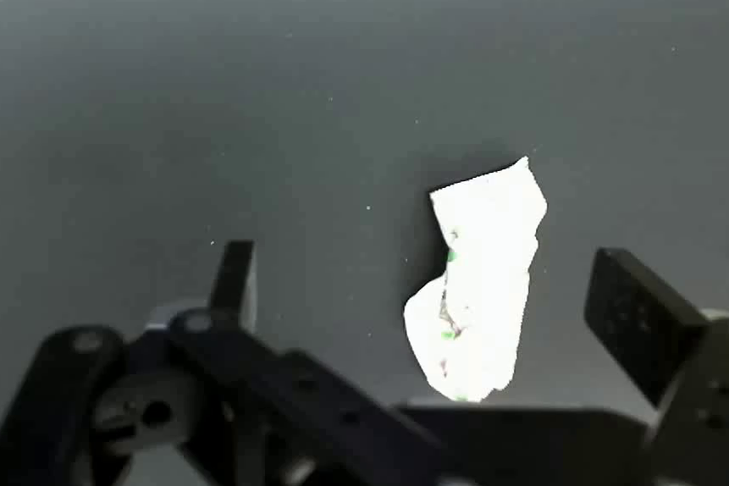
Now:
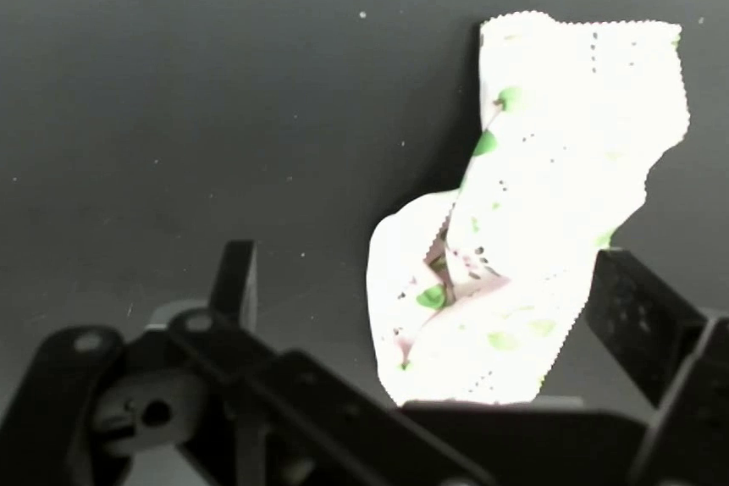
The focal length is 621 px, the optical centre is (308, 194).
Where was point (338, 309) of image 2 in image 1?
[396, 354]
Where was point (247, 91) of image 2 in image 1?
[319, 264]
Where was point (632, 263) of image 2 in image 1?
on the gripper
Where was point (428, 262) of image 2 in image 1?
[439, 315]
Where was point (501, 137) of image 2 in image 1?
[459, 244]
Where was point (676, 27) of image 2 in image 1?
[525, 157]
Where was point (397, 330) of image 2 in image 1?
[433, 355]
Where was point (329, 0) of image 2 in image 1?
[350, 206]
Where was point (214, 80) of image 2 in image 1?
[300, 265]
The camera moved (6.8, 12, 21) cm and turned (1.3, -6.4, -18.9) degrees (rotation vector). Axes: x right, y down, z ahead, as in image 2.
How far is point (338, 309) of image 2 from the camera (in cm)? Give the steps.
In image 1: (396, 354)
Lens distortion: small
With the camera's turn undone = (396, 354) rotated by (-1.3, 6.4, 18.9) degrees = (407, 404)
Disparity in y = 404 - 309 = 95 px
Pixels from centre = 404 - 194 = 210 px
Depth = (focal length * move down - pixels from centre * move ahead) / disparity = (621 * 12 - 210 * 21) / 95 = (7452 - 4410) / 95 = 3042 / 95 = 32.0 cm
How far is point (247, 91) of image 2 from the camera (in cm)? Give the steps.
In image 1: (319, 264)
Lens distortion: small
With the camera's turn undone = (319, 264) rotated by (-1.3, 6.4, 18.9) degrees = (362, 290)
Disparity in y = 290 - 91 = 199 px
Pixels from centre = 290 - 194 = 96 px
Depth = (focal length * move down - pixels from centre * move ahead) / disparity = (621 * 12 - 96 * 21) / 199 = (7452 - 2016) / 199 = 5436 / 199 = 27.3 cm
